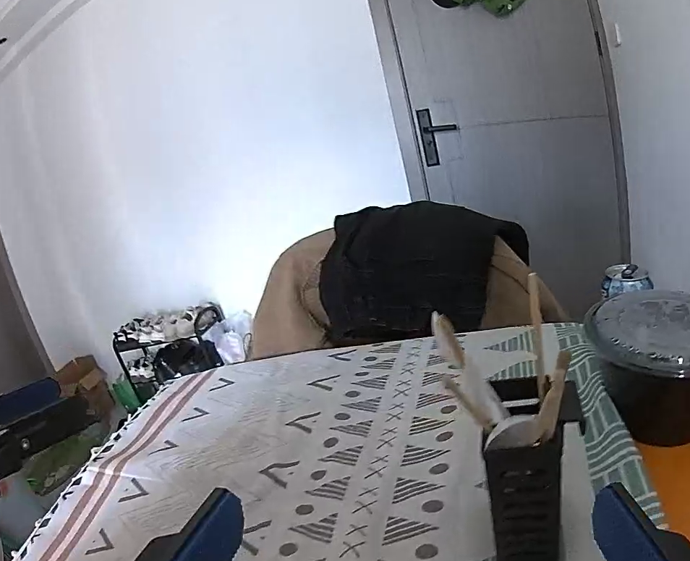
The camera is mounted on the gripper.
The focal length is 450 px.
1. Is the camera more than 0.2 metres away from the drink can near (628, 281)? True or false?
True
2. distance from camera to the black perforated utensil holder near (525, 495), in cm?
Its depth is about 22.3 centimetres.
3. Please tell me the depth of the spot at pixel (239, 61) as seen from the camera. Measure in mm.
It's 1756 millimetres away.
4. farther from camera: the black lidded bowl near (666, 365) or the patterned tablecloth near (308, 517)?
The more distant is the patterned tablecloth.
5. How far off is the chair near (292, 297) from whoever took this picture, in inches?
It's about 30.4 inches away.
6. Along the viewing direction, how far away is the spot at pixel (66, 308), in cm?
Maybe 248.1 centimetres.
